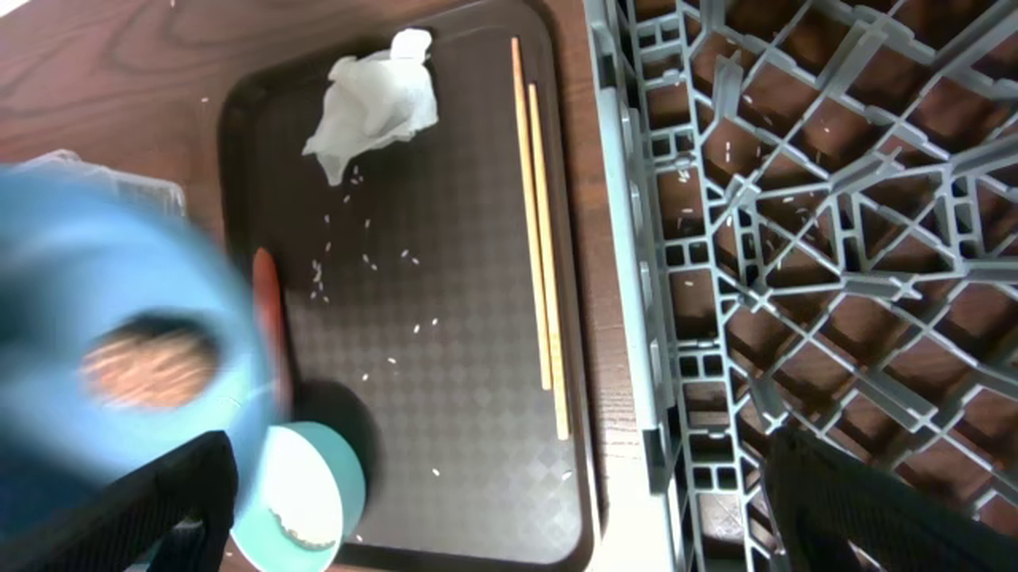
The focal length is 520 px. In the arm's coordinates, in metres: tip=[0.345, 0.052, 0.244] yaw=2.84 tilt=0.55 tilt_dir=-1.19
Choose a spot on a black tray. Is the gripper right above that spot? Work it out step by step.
Black tray: pixel (450, 412)
Where the gripper would land: (626, 355)
Gap right in the picture ≈ -0.140 m
Gap up in the picture ≈ -0.064 m
Picture right, in the arm's axes = (cos(yaw), sin(yaw)) = (cos(2.84), sin(2.84)) = (-0.955, 0.297)
Picture up, in the arm's axes = (-sin(yaw), cos(yaw)) = (-0.297, -0.955)
Move = gap right × picture right + gap up × picture up = -0.140 × (-0.955, 0.297) + (-0.064) × (-0.297, -0.955) = (0.153, 0.020) m
New position = tip + move = (0.345, 0.052) + (0.153, 0.020) = (0.498, 0.072) m
Distance to move = √(0.153² + 0.020²) = 0.154 m
Lined up (within 0.02 m)? 0.154 ≥ 0.02, so no
